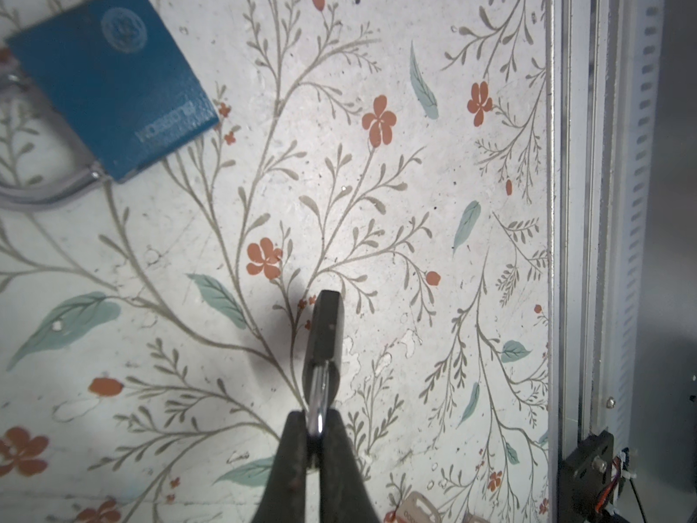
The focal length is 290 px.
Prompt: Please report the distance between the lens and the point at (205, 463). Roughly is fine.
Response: The point at (205, 463) sits about 0.11 m away.

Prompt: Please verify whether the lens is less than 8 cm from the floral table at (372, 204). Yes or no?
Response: no

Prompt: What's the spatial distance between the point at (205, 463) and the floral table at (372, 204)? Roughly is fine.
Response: It comes to 0.12 m.

